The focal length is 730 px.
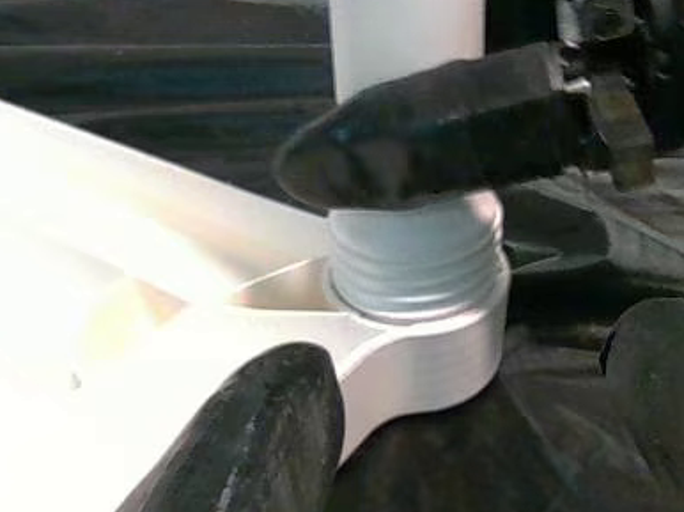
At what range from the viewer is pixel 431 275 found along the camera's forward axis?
0.631ft

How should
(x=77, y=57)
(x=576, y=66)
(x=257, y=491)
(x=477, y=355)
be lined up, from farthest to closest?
1. (x=77, y=57)
2. (x=477, y=355)
3. (x=576, y=66)
4. (x=257, y=491)

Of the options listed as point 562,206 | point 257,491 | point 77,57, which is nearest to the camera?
point 257,491

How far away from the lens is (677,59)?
0.512 ft

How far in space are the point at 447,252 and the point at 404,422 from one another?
5.3 cm

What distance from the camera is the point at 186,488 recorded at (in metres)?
0.066

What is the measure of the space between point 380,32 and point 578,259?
0.124 metres

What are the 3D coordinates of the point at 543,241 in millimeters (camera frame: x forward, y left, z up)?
(259, -74, 5)

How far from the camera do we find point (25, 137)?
0.316 metres

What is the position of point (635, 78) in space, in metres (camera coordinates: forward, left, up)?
(0.160, -0.067, 0.040)

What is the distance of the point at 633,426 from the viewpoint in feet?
0.313

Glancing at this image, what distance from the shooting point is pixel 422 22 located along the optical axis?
161 millimetres

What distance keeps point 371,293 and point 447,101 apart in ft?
0.214

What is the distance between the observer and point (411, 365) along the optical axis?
0.200 meters

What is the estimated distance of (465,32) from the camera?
0.540ft

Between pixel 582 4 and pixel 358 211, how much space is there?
7.2cm

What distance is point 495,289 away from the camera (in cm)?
20.4

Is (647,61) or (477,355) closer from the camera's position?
(647,61)

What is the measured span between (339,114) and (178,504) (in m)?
0.120

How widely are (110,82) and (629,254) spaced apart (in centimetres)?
28.6

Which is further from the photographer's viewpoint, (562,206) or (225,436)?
(562,206)

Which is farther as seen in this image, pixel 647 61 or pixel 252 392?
pixel 647 61

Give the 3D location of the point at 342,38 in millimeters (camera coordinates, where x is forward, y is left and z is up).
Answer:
(172, -1, 51)
